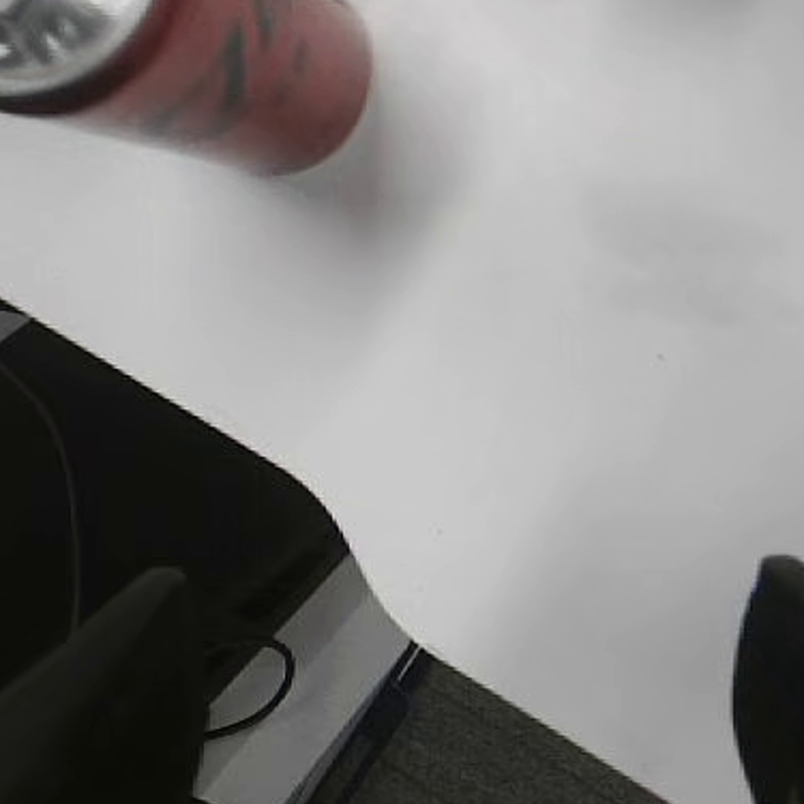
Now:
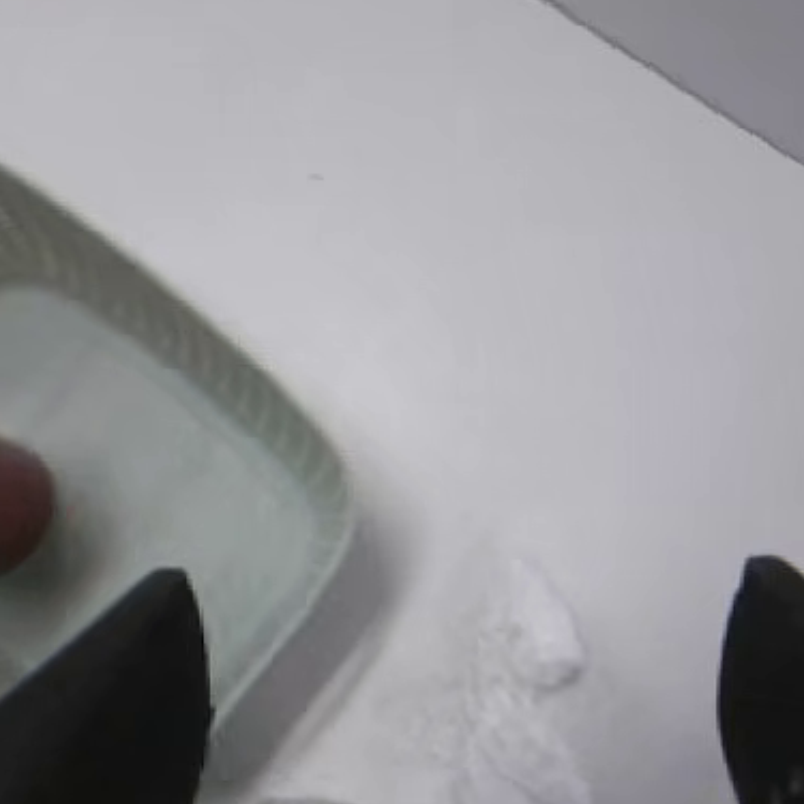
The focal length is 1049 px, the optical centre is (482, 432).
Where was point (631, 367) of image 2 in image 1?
out of view
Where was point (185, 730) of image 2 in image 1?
on the gripper
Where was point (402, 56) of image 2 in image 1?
out of view
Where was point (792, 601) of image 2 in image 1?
on the gripper
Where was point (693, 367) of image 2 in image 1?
out of view
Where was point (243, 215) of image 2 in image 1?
out of view
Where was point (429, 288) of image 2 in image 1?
out of view
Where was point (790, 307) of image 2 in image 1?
out of view
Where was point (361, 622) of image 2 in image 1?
out of view
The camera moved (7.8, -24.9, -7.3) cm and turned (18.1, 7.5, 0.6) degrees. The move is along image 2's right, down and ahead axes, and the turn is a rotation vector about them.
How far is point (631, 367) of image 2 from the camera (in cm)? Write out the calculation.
Match in image 1: out of view, so can't triangulate
Depth by eye ≈ 42.0 cm
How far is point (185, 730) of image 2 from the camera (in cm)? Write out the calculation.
Match in image 1: it moves with the camera, so can't triangulate
Depth by eye ≈ 11.0 cm
